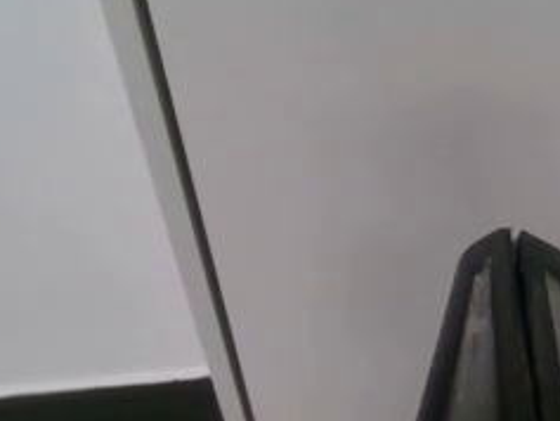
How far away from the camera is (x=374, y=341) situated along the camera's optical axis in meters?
0.350

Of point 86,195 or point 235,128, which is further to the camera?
point 86,195

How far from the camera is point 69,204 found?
0.708 meters

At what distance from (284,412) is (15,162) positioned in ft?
1.291

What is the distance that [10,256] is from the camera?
74.3 centimetres

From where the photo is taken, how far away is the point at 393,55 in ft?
0.877

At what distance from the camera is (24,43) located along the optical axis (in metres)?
0.622

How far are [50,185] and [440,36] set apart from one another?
0.496 meters

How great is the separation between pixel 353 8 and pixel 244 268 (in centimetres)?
11.5

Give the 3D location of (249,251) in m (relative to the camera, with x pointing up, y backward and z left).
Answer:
(-0.017, -0.316, 0.011)

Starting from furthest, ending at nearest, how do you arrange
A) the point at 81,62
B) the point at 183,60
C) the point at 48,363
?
the point at 48,363
the point at 81,62
the point at 183,60

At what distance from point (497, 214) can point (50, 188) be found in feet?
1.563

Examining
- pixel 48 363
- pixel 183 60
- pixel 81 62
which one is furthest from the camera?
pixel 48 363

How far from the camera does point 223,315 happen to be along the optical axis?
1.106 feet

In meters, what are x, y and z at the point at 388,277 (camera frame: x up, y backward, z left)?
(-0.028, -0.327, -0.046)

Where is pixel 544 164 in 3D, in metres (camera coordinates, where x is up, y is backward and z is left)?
(0.019, -0.294, -0.104)

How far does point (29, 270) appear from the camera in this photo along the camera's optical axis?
29.61 inches

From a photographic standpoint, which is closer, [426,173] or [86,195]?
[426,173]

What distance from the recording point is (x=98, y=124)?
2.163ft

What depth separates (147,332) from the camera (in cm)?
79.8

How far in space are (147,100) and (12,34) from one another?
0.384m

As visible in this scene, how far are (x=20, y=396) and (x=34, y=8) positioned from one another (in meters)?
0.417

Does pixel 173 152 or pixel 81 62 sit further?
pixel 81 62
